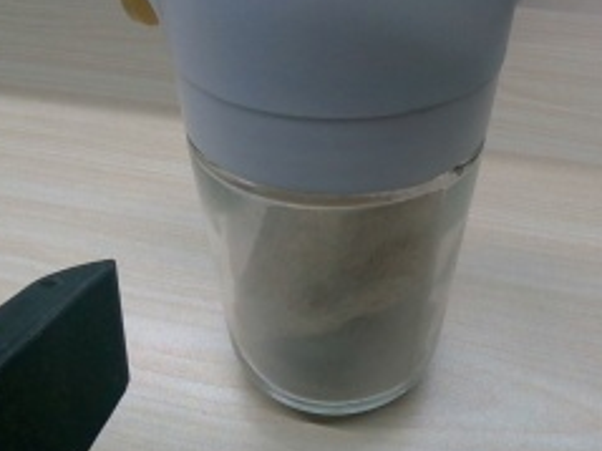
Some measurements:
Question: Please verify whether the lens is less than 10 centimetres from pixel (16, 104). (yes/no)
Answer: No

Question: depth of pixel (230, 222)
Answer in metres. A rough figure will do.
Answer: 0.11 metres

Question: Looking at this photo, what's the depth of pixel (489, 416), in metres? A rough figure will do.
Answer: 0.15 metres

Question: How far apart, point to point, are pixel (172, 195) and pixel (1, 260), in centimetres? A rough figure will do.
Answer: 7 centimetres

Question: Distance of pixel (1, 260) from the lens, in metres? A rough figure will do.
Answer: 0.20 metres

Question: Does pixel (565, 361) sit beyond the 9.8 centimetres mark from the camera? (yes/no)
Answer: Yes

